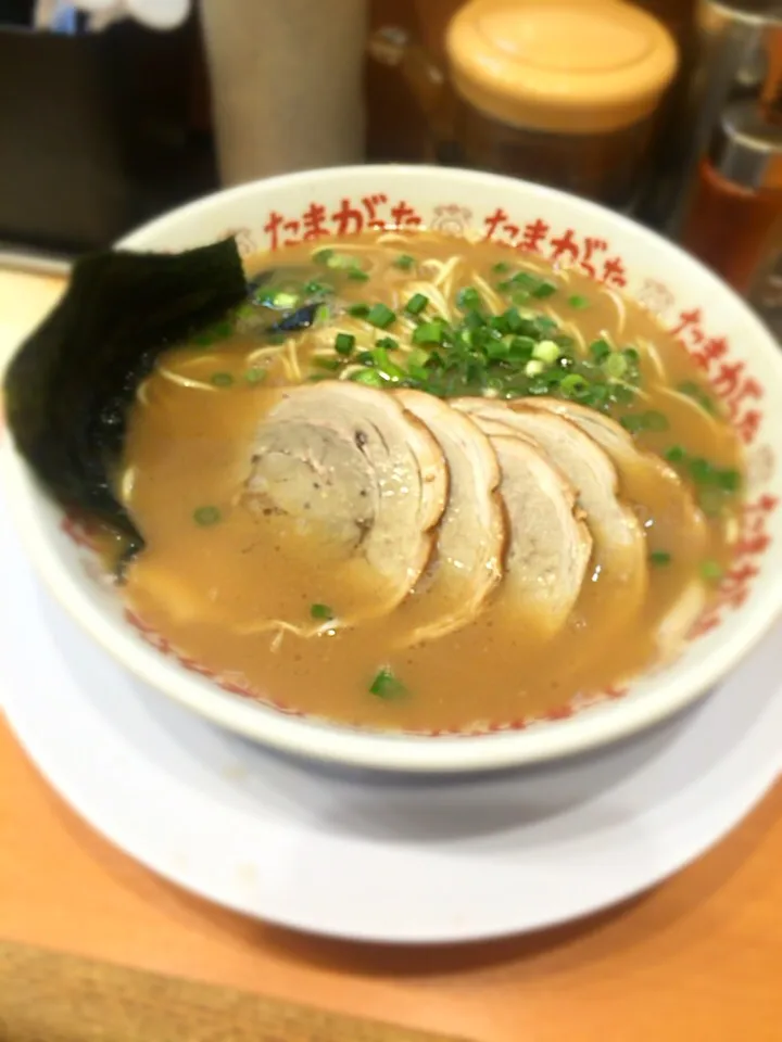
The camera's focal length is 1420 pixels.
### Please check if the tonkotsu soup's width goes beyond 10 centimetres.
yes

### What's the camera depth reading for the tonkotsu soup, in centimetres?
38.5 centimetres

